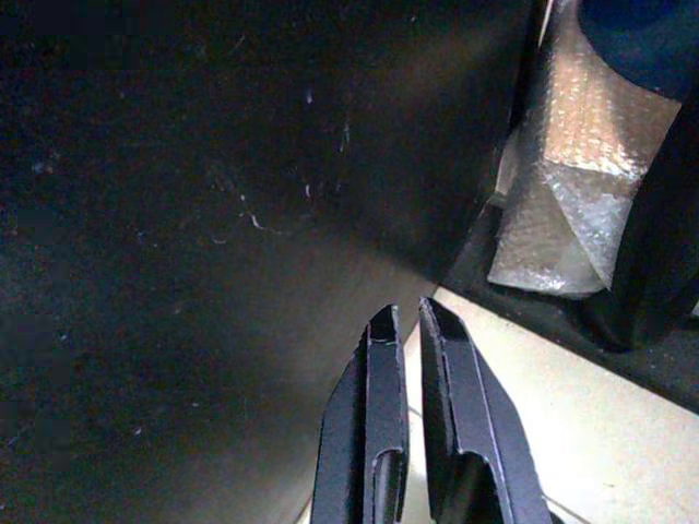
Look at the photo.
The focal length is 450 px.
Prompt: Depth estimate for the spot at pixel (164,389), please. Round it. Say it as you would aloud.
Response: Eighteen centimetres.

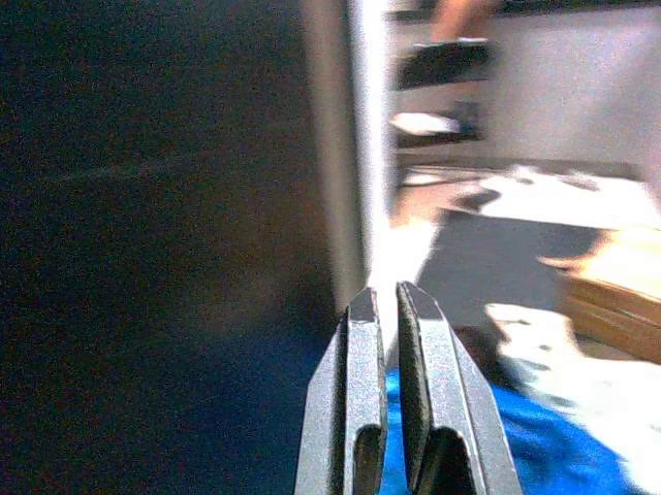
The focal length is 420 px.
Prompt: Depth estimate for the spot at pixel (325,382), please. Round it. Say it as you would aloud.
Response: Eight centimetres.

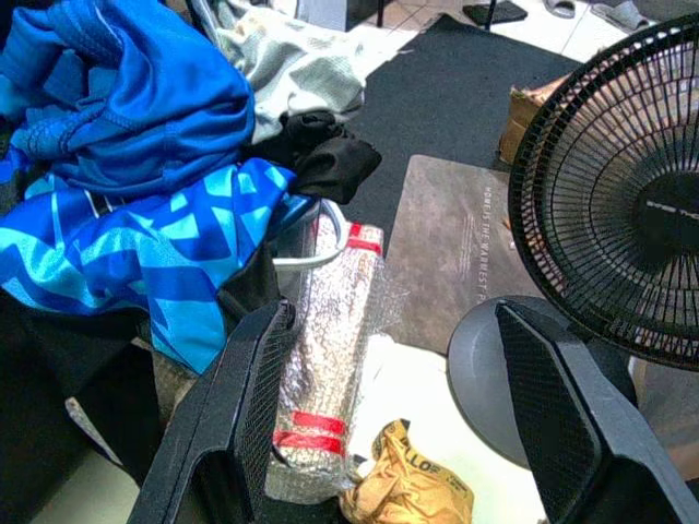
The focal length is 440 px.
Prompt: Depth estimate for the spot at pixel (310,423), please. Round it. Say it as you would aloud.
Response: Fifty-five centimetres.

